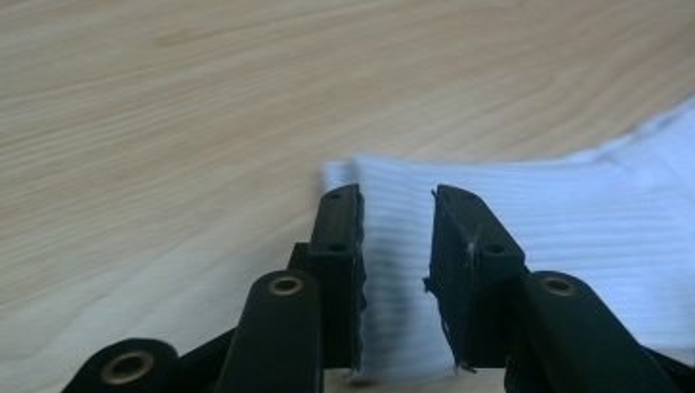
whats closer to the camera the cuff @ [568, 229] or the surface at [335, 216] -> The surface at [335, 216].
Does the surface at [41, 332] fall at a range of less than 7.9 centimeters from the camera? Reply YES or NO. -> NO.
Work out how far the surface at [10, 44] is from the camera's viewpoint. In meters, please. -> Roughly 0.186 meters.
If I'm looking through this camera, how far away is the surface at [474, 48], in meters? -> Roughly 0.198 meters.
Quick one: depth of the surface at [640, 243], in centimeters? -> Roughly 14.3 centimeters.
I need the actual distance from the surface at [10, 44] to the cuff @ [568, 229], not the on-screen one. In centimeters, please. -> Roughly 24.3 centimeters.
